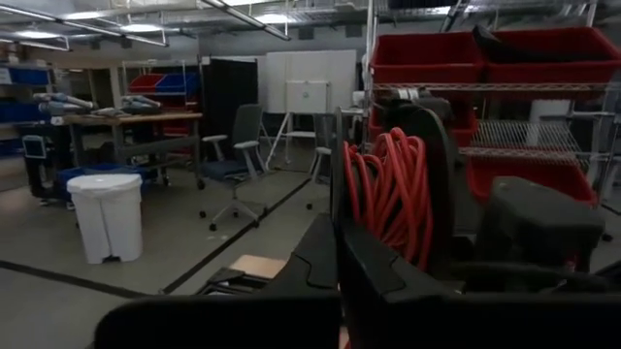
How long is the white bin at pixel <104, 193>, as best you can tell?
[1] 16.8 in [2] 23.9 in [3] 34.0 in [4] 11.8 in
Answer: 2
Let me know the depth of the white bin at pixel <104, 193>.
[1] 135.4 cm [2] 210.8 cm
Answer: 2
